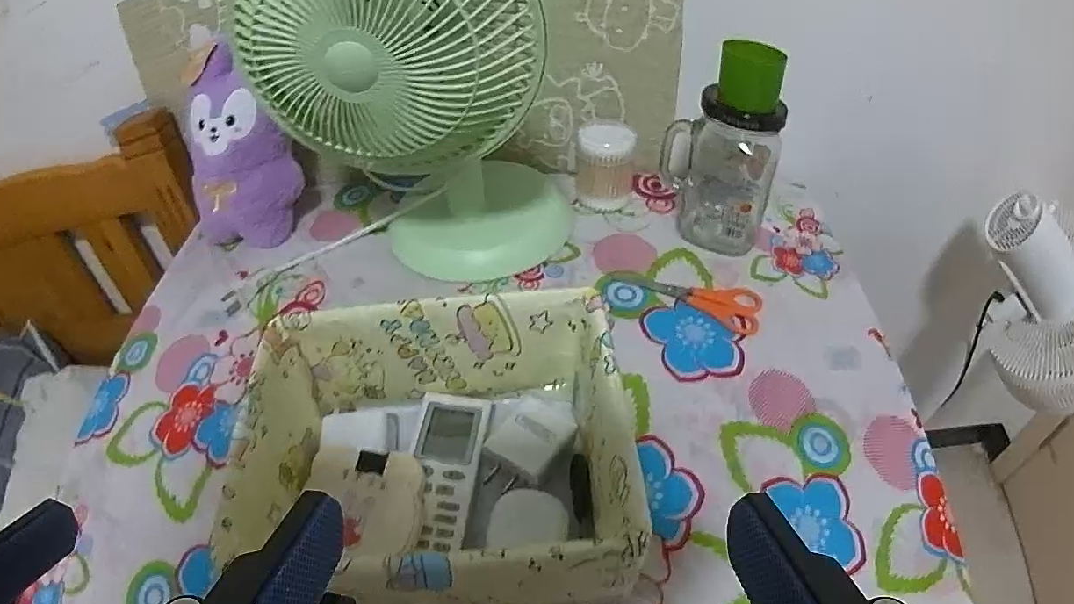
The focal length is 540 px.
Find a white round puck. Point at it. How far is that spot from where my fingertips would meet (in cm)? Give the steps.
Where the fingertips would meet: pixel (539, 501), depth ≈ 12.9 cm
White round puck: pixel (526, 516), depth ≈ 28.8 cm
Forward = object depth - fingertip depth = 28.8 - 12.9 = 15.9 cm
Right of the fingertips ≈ -0.6 cm
Down from the fingertips ≈ 5.3 cm
Straight-line distance = √(forward² + right² + down²) = √(15.9² + (-0.6)² + 5.3²) = 16.8 cm
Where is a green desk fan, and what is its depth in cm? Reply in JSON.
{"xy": [390, 42], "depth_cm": 25.5}
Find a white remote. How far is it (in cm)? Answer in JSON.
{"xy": [451, 446], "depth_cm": 31.6}
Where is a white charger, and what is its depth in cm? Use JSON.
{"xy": [530, 442], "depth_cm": 31.1}
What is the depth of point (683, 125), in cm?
42.2
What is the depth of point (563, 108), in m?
0.512
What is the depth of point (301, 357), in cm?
31.3
